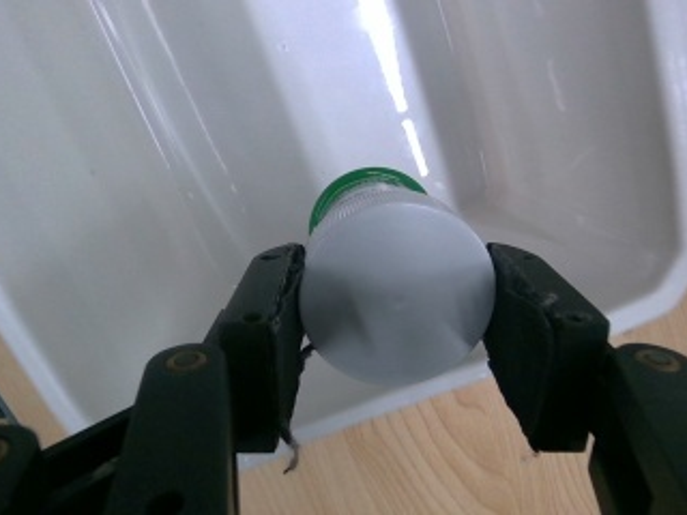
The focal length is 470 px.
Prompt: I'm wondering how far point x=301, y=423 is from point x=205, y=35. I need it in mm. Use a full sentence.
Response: As the crow flies, point x=205, y=35 to point x=301, y=423 is 179 mm.

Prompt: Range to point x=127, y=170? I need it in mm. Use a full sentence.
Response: In camera coordinates, point x=127, y=170 has a depth of 204 mm.

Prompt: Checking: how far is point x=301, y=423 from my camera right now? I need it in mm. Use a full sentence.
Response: Point x=301, y=423 sits 133 mm from the camera.

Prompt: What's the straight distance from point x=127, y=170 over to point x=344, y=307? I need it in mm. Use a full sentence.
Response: Measured in 3D, the distance from point x=127, y=170 to point x=344, y=307 is 153 mm.

